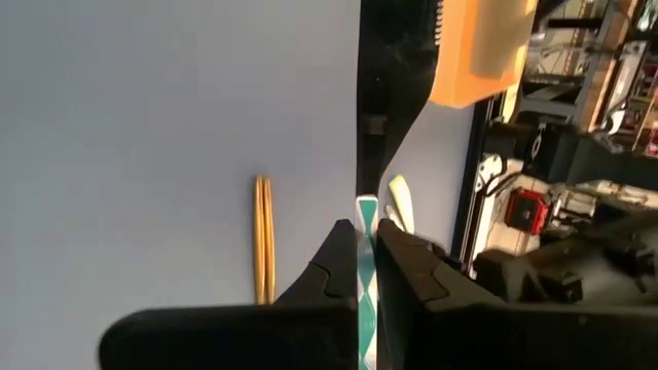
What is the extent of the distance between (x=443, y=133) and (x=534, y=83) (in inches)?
96.41

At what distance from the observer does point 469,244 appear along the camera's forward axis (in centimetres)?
65.0

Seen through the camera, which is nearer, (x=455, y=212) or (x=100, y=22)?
(x=100, y=22)

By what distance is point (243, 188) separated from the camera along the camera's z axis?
0.822ft

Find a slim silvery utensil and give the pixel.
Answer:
(367, 269)

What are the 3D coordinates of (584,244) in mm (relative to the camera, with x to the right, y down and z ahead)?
(151, 35, 192)

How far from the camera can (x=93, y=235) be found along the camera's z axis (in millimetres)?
187

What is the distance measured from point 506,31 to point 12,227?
1.643 ft

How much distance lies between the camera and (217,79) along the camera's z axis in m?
0.212

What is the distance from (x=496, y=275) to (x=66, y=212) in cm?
22.8

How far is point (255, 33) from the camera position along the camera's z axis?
221mm

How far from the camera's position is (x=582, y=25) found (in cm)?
239.9

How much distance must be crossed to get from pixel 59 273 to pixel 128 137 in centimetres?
8.4

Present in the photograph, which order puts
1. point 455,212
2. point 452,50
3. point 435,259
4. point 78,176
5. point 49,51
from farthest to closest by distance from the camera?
point 455,212 → point 452,50 → point 78,176 → point 49,51 → point 435,259

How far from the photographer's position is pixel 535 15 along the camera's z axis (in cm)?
42.0

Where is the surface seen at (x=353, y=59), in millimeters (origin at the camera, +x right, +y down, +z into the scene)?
(23, -112, 294)

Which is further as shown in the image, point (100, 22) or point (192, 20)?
point (192, 20)

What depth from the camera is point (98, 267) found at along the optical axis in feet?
0.636
